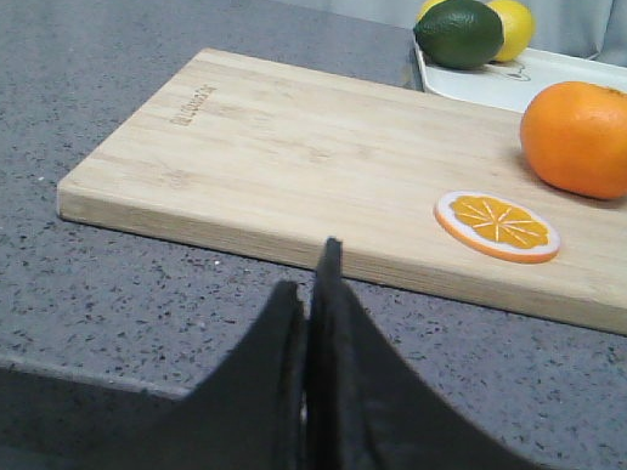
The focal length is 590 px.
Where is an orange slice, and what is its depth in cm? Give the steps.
Position in the image: (491, 224)
Edges: (435, 206), (559, 247)
Span in pixels = √((559 - 435)² + (247 - 206)²) = 131 px
Physical span ≈ 5.8 cm
Depth = focal length × physical span / span in pixels = 590 × 5.8 / 131 = 26.1 cm
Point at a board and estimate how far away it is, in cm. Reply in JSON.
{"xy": [253, 157], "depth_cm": 30.8}
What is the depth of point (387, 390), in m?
0.080
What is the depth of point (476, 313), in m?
0.251
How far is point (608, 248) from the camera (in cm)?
29.1
